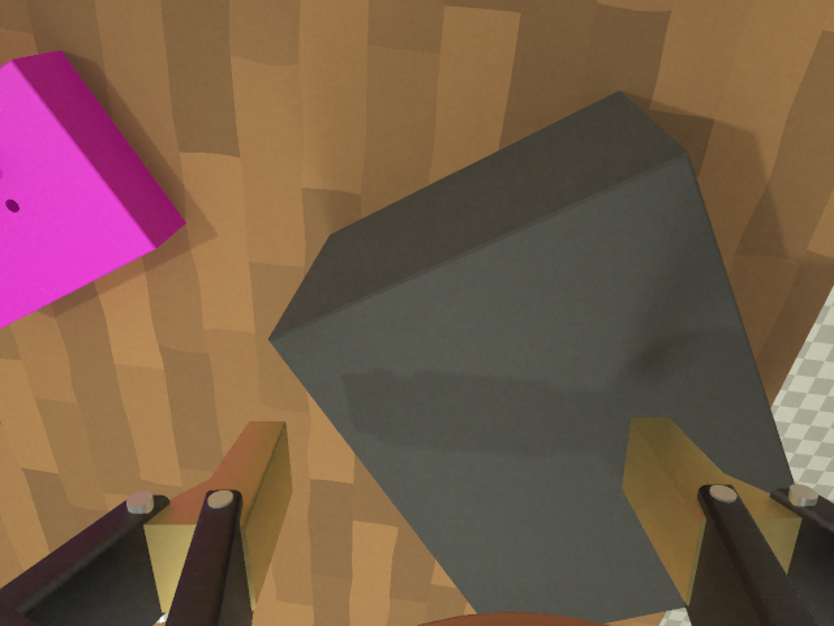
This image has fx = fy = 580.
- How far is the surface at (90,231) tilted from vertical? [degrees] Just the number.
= 90
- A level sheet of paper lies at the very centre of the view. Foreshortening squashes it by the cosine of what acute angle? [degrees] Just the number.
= 31
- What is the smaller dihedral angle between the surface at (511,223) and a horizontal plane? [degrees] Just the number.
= 89
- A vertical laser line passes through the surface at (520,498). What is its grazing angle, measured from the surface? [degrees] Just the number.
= 90
